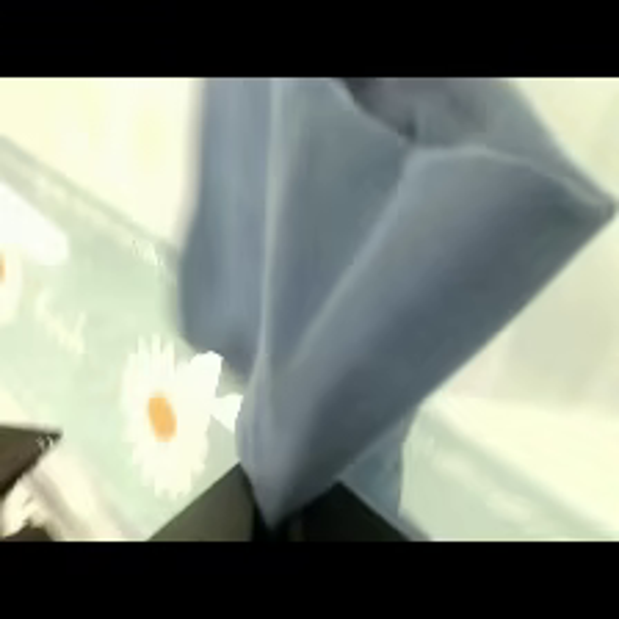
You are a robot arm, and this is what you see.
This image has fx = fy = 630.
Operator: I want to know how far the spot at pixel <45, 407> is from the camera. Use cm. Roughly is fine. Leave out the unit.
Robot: 67
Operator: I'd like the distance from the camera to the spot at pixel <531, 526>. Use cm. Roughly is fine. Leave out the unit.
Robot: 31
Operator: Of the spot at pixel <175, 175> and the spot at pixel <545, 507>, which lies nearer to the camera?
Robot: spot at pixel <545, 507>
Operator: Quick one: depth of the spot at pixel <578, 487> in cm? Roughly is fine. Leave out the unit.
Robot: 29
